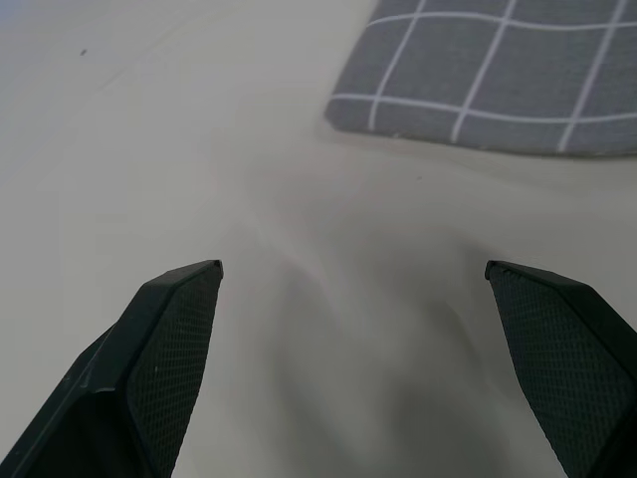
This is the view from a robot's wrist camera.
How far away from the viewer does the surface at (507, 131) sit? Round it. approx. 0.13 meters
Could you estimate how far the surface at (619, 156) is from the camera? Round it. approx. 0.11 meters
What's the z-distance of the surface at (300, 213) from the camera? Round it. approx. 0.15 meters
